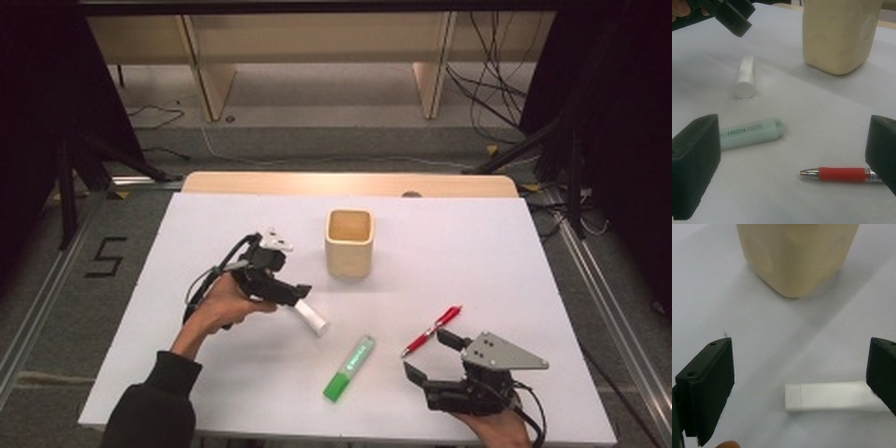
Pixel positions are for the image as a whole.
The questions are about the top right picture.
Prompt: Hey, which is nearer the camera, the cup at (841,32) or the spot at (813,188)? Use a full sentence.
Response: Between the cup at (841,32) and the spot at (813,188), the one more in the foreground is the spot at (813,188).

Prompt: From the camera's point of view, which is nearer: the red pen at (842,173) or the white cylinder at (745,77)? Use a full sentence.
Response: Of the red pen at (842,173) and the white cylinder at (745,77), the shallower in depth is the red pen.

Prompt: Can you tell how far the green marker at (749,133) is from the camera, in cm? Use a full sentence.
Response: The green marker at (749,133) is at a depth of 20.8 cm.

